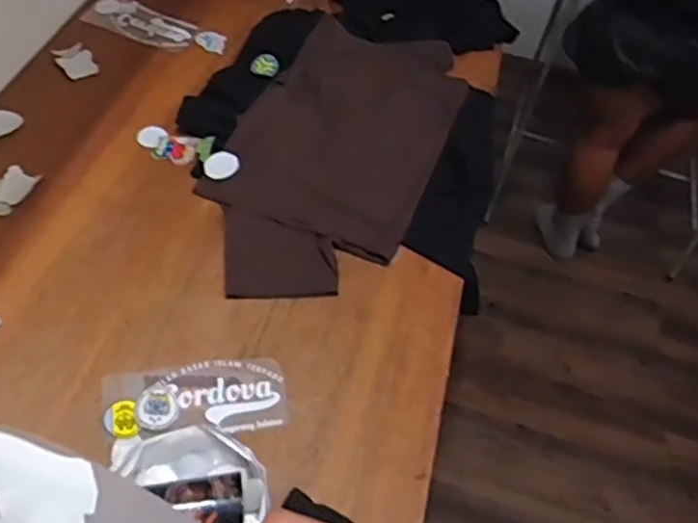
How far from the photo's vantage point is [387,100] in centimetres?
127.0

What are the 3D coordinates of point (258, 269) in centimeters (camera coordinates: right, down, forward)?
(-14.1, 1.2, 104.4)

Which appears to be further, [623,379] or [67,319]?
[623,379]

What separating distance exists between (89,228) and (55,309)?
15.6 cm

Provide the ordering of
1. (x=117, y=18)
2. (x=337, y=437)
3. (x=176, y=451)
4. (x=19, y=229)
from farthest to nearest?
1. (x=117, y=18)
2. (x=19, y=229)
3. (x=337, y=437)
4. (x=176, y=451)

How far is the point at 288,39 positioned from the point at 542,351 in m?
1.206

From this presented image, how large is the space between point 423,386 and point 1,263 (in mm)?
657

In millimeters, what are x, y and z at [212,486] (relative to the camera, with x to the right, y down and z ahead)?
(-158, 262, 771)

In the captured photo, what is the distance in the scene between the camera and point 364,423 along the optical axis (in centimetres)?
90.9

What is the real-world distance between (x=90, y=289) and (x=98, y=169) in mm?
258

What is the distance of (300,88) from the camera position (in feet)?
4.221

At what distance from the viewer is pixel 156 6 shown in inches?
56.33

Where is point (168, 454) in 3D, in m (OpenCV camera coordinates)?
(-0.221, 0.236, 0.807)

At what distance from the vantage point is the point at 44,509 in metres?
0.246

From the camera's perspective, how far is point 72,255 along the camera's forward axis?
1006 mm

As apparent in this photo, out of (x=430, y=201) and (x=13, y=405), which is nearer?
(x=13, y=405)

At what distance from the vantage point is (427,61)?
4.514 ft

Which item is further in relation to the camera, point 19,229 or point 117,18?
point 117,18

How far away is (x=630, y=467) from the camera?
1.898 m

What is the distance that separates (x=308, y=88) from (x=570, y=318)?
4.046 feet

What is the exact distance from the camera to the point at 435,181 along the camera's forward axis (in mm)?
1197

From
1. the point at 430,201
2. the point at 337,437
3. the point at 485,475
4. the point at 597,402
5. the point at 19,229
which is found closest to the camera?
the point at 337,437

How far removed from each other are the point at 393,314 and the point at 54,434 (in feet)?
1.686
